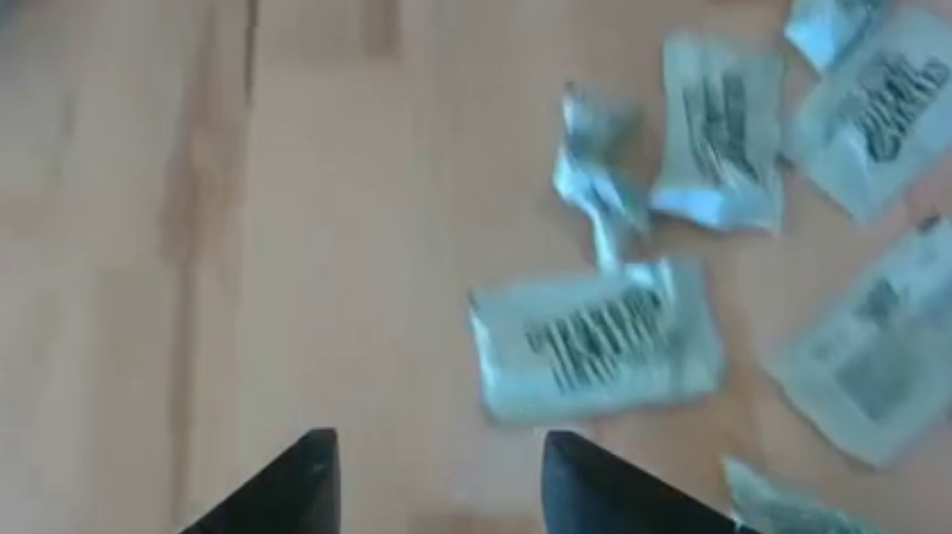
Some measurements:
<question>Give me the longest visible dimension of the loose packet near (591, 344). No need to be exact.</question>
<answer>approx. 59mm</answer>
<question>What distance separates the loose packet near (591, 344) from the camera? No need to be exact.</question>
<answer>approx. 181mm</answer>
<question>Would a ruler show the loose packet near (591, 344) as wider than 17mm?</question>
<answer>yes</answer>
